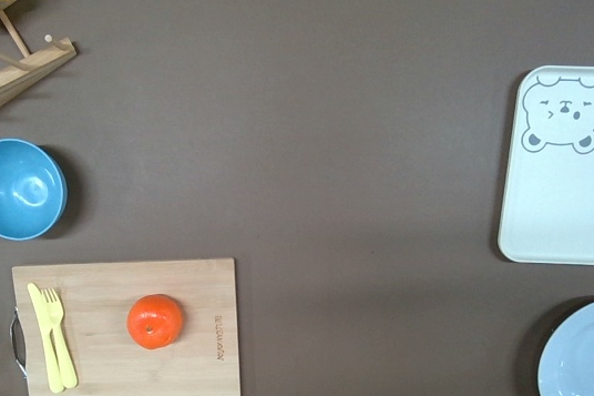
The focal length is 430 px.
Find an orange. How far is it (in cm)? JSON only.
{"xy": [155, 318], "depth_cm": 57.9}
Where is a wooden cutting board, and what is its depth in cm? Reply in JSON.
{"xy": [192, 375], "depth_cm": 65.0}
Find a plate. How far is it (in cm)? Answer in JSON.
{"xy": [569, 358], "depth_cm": 63.5}
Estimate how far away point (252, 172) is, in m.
0.610
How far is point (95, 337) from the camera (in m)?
0.643
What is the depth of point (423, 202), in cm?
61.1
